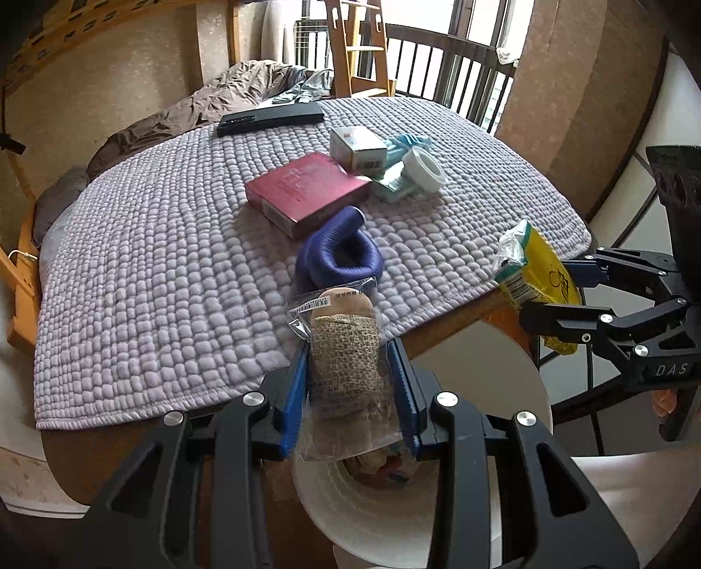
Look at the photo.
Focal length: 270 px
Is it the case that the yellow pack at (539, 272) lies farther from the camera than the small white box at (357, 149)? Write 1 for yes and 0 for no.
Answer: 0
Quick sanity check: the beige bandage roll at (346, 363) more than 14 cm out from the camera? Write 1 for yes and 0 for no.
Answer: 0
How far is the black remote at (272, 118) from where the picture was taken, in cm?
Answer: 30.7
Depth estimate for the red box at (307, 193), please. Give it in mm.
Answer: 201
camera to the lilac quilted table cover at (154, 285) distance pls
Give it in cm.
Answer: 16.7
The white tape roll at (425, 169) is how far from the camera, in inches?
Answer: 8.5
